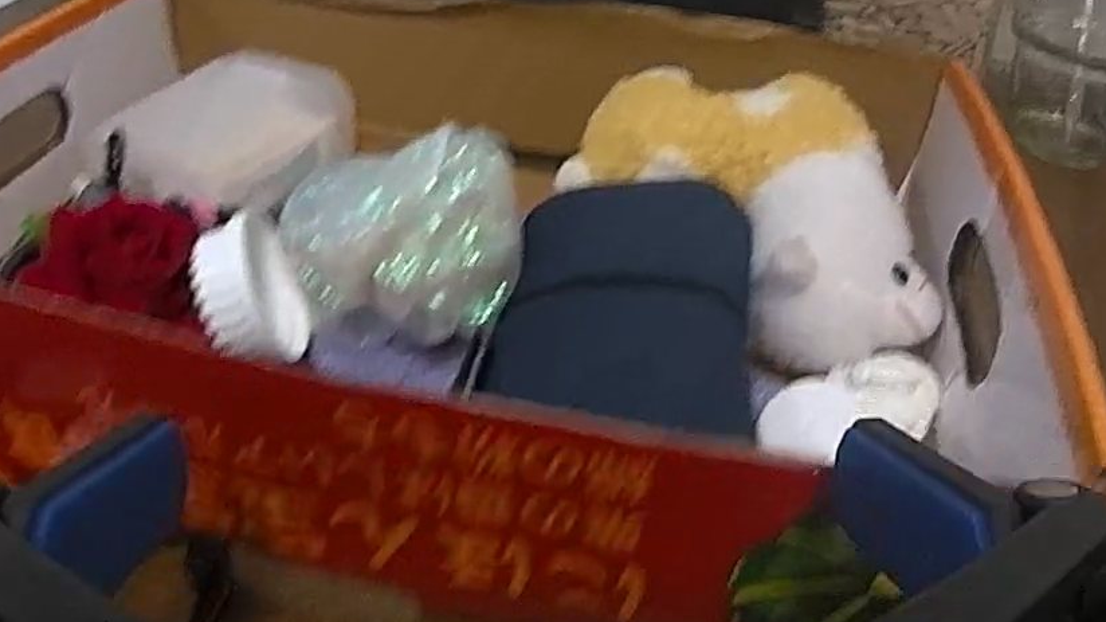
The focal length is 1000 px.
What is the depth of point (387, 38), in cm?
40.1
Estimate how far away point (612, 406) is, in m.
0.228
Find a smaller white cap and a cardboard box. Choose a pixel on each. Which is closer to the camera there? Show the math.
Smaller white cap: at (246, 288), depth ≈ 25.0 cm
Cardboard box: at (537, 519), depth ≈ 18.4 cm
Compare the depths: 18.4 < 25.0
Closer to the camera: cardboard box
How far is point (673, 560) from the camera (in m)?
0.182
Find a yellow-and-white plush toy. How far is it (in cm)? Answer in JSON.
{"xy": [843, 288], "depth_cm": 27.1}
